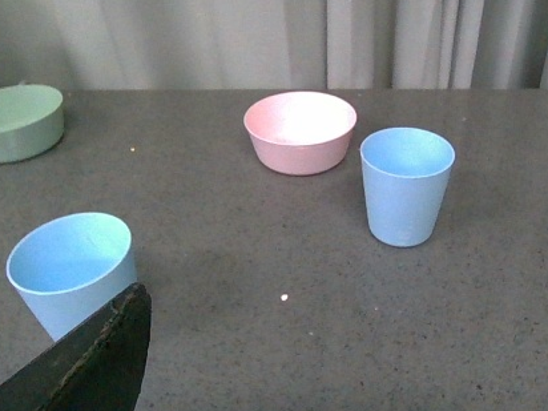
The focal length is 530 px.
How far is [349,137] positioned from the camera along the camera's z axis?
1.818ft

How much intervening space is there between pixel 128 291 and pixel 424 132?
1.302 ft

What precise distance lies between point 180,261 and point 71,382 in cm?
39.1

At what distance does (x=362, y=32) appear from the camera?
2.220 feet

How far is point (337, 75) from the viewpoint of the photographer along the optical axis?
2.367 feet

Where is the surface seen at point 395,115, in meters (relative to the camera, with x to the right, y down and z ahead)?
(0.157, -0.116, 0.666)

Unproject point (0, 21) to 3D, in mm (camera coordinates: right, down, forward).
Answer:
(-370, -251, 739)

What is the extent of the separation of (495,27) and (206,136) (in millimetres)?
405

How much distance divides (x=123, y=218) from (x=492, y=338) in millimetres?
344

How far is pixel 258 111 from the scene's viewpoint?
59.8cm

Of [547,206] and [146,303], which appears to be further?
[547,206]

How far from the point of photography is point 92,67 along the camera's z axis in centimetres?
75.5

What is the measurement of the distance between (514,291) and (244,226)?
9.44 inches

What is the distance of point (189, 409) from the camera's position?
0.349 m

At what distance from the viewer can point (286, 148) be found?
1.748 ft

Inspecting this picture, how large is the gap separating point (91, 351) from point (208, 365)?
306 mm

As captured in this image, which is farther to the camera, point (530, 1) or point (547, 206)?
point (530, 1)

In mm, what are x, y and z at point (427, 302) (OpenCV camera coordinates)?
(119, 75, 405)

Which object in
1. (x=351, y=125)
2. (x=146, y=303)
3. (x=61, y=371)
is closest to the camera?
(x=61, y=371)

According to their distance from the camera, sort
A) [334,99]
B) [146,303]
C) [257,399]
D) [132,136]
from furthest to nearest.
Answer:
1. [132,136]
2. [334,99]
3. [257,399]
4. [146,303]

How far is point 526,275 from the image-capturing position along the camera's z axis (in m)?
0.419

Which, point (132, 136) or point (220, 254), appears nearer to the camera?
point (220, 254)

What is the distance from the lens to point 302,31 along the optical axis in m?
0.689
